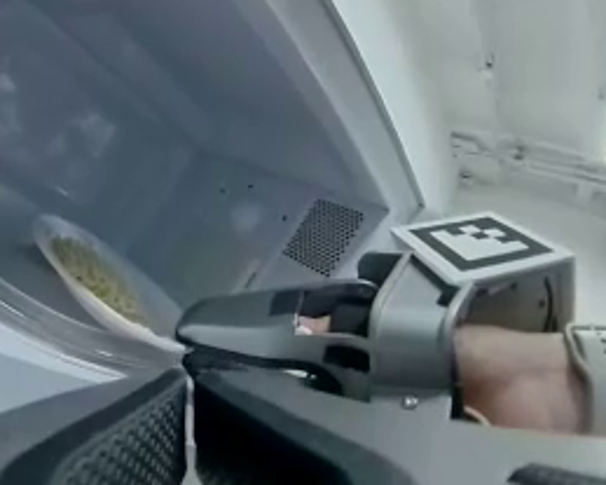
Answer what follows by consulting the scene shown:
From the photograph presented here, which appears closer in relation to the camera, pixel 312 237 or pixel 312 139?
pixel 312 139

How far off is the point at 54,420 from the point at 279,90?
193 millimetres

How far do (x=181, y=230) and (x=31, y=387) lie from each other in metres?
0.258

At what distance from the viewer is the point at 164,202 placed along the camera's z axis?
1.274 ft

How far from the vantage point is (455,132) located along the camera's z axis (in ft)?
11.504

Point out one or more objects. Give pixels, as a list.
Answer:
- plate (90, 282)

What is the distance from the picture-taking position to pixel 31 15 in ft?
0.724

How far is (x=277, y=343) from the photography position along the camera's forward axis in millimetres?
159

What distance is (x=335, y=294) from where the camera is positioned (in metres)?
0.172

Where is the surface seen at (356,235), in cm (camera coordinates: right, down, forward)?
(4.0, -0.5, 27.5)

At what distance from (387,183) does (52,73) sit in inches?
12.57

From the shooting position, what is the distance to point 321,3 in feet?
0.495

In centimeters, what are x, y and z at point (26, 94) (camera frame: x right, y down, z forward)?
(-25.6, -14.2, 24.8)

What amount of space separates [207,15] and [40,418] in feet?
0.624

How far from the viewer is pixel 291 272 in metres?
0.284

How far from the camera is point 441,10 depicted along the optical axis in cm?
233.5

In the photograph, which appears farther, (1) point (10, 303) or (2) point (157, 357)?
(2) point (157, 357)

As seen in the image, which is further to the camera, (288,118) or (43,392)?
(288,118)
